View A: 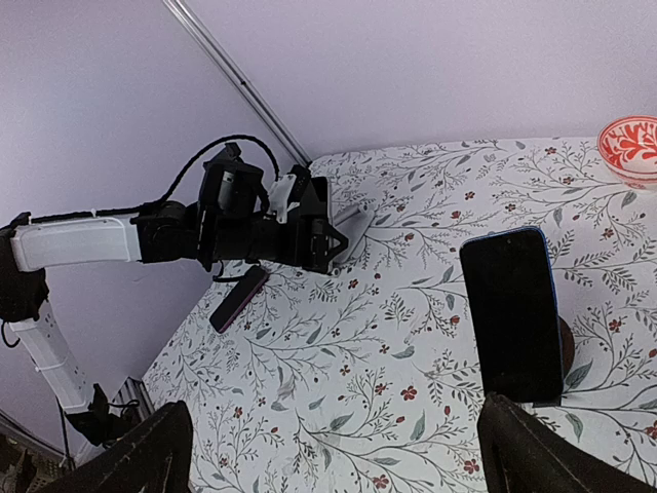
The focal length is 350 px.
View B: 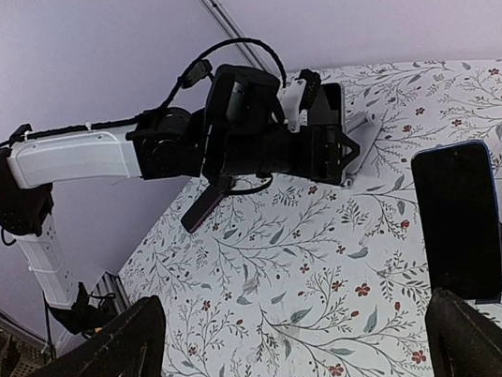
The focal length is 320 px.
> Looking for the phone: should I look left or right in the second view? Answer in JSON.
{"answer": "right"}
